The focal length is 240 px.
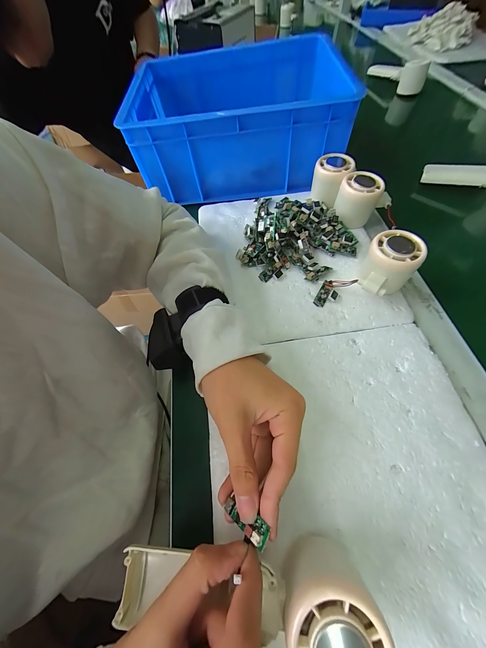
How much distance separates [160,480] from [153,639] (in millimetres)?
211

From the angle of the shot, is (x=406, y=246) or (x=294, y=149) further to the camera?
(x=294, y=149)

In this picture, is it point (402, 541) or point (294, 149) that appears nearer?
point (402, 541)

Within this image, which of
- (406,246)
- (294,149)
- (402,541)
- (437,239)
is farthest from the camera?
(437,239)

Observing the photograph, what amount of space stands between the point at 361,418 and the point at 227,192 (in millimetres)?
401

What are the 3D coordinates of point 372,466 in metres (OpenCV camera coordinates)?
(0.115, 0.126, 0.209)

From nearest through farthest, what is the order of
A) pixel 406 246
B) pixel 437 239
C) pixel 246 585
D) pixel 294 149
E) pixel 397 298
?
1. pixel 246 585
2. pixel 406 246
3. pixel 397 298
4. pixel 294 149
5. pixel 437 239

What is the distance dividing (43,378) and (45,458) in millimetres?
84

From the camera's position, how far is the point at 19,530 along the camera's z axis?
0.698 feet

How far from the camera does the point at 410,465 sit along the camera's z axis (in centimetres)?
20.8

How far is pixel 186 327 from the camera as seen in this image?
0.216m

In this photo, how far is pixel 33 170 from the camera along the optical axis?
16.7 centimetres

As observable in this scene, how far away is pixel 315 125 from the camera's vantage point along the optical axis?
32.9 centimetres

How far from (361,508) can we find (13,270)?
1.032 feet

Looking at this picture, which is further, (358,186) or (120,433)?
(358,186)

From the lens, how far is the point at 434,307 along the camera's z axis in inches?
11.70

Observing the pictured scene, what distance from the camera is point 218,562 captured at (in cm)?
14.6

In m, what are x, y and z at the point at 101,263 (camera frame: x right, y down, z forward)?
(-0.144, -0.061, 0.239)

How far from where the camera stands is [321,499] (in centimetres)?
20.0

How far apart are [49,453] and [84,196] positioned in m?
0.237

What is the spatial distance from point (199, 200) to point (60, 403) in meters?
0.367

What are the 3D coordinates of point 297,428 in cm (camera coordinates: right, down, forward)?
(4.0, 7.7, 17.3)

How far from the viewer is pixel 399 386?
0.793ft
